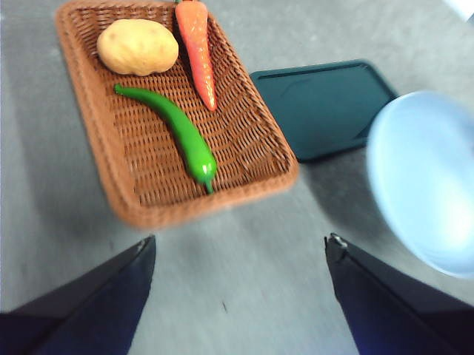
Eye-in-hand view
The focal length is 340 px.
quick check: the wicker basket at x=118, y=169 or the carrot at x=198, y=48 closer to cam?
the wicker basket
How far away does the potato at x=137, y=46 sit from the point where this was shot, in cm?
38.3 centimeters
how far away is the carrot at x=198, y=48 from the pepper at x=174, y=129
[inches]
4.7 inches
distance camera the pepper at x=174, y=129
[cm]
37.3 centimeters
